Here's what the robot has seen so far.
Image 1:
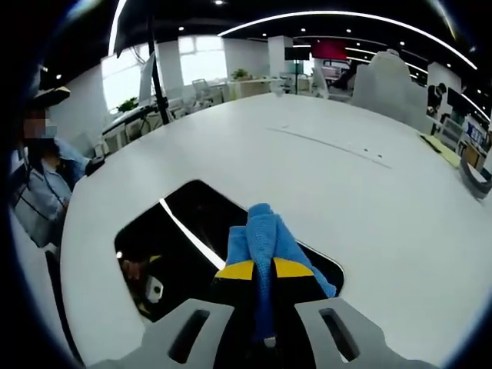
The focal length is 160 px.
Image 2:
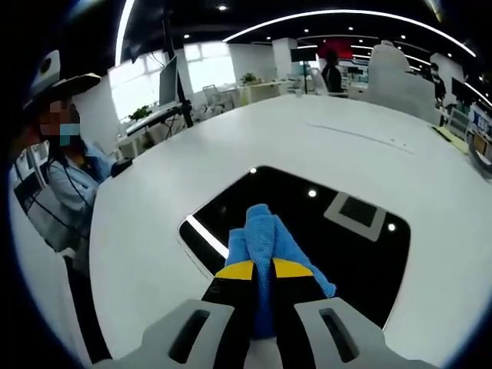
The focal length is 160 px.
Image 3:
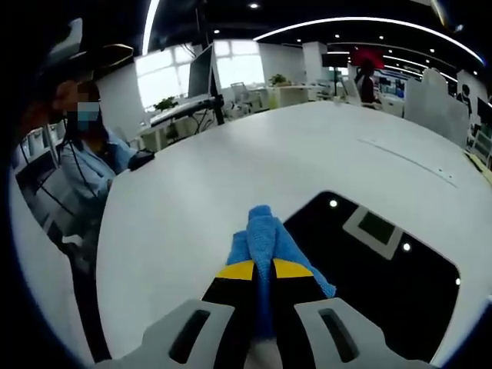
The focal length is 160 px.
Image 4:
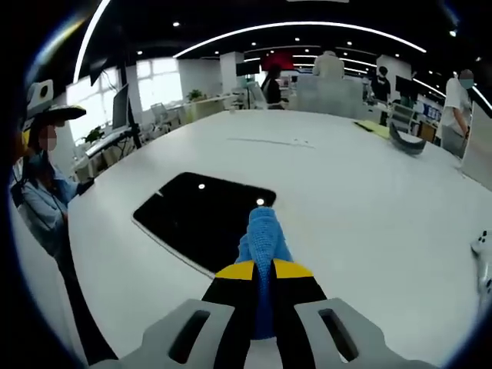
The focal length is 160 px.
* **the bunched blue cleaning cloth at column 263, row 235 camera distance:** 12.3 cm
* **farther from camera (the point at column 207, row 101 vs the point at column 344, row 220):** the point at column 207, row 101
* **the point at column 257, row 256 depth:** 10.8 cm
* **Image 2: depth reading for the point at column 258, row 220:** 13.3 cm
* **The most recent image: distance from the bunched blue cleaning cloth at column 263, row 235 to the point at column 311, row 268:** 8.1 cm
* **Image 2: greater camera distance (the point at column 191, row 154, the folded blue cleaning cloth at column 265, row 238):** the point at column 191, row 154
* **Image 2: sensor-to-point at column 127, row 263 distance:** 14.1 cm
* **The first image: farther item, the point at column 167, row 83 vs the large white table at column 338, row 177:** the point at column 167, row 83
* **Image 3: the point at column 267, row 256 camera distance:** 10.7 cm
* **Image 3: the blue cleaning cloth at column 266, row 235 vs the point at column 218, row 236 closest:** the blue cleaning cloth at column 266, row 235
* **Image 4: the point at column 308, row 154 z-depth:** 38.4 cm
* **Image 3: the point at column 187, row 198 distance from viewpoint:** 23.2 cm
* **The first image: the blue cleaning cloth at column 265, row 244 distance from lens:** 11.4 cm
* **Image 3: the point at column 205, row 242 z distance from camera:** 16.3 cm
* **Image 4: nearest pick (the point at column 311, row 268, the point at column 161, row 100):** the point at column 311, row 268
